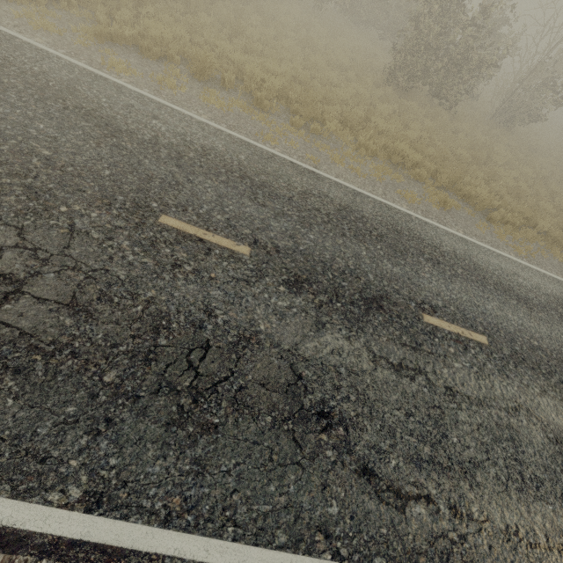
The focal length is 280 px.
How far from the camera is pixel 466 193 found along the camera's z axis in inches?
387

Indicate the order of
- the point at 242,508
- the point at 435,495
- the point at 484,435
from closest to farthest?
the point at 242,508
the point at 435,495
the point at 484,435

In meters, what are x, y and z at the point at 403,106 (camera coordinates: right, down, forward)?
(5.58, -8.04, 12.90)

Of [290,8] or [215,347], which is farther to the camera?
[290,8]

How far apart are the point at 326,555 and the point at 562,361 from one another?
21.5ft

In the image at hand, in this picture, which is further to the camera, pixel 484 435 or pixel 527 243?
pixel 527 243

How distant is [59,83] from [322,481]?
8.26 metres

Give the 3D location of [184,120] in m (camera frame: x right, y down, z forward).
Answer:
(-2.22, -3.69, 6.43)

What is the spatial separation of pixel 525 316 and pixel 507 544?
15.9ft

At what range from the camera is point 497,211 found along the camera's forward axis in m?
9.99

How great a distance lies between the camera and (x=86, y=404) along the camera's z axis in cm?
290

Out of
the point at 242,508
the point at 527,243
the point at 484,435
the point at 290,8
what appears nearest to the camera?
the point at 242,508

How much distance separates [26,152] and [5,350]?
3.20 metres

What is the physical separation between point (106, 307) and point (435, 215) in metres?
8.76

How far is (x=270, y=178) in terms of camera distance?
6.25m

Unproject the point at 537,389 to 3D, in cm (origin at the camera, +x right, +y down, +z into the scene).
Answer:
(484, 204, 532)

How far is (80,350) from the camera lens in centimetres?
313

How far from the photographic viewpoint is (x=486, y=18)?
12.2 m

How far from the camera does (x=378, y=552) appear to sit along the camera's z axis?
309 centimetres

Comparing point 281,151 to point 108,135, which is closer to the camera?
point 108,135

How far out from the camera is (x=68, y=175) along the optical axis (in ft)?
14.2

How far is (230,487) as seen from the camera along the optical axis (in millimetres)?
2943

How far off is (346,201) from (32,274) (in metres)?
6.02
